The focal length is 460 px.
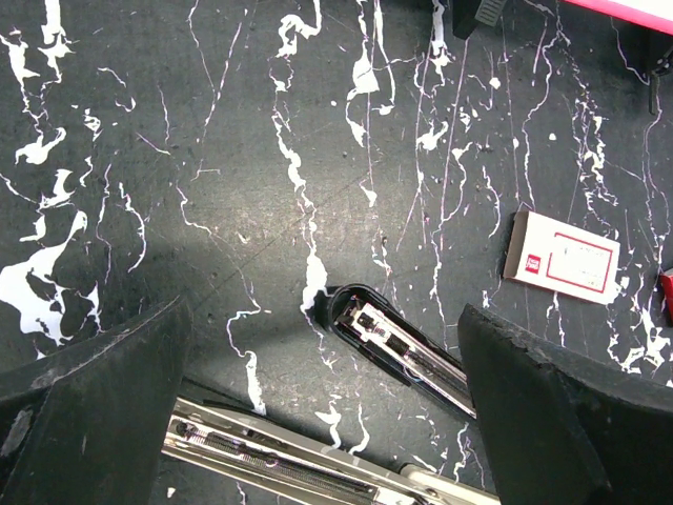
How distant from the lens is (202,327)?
213mm

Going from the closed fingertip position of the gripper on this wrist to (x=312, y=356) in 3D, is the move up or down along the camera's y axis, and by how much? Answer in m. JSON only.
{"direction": "down", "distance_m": 0.033}

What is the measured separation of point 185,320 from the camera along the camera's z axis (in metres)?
0.148

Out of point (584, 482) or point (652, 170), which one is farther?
point (652, 170)

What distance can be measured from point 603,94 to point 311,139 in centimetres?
19.2

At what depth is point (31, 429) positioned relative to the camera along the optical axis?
7.0cm

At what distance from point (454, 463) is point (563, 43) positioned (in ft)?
0.838

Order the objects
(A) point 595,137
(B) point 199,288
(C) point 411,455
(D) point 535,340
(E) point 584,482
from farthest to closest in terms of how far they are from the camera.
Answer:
(A) point 595,137 → (C) point 411,455 → (B) point 199,288 → (D) point 535,340 → (E) point 584,482

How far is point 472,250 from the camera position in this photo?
256mm

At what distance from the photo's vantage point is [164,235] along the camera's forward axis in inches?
8.22

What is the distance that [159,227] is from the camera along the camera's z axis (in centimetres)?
20.8

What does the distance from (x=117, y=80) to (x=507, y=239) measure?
0.716 ft

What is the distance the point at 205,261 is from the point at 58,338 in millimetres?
71

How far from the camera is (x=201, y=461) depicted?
18.8 cm

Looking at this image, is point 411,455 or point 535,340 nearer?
point 535,340

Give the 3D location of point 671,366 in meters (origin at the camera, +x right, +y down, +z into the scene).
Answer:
(0.220, 0.075, 0.299)

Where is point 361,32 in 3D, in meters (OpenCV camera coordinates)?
(0.013, -0.115, 0.239)

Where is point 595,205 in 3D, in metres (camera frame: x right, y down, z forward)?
(0.160, -0.029, 0.282)

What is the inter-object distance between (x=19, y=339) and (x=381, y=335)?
6.25 inches

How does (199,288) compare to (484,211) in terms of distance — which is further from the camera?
(484,211)

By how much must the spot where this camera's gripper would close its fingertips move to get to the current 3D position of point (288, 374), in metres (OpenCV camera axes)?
(-0.019, 0.041, 0.076)

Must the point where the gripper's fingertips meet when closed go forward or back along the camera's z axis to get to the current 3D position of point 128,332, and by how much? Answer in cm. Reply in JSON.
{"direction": "back", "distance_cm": 3.9}

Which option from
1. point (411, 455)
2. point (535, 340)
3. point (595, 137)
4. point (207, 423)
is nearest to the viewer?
point (535, 340)

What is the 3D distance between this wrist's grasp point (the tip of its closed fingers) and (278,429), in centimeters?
8.7

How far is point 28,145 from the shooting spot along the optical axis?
0.193m

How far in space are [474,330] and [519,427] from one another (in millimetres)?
35

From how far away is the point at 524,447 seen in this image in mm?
99
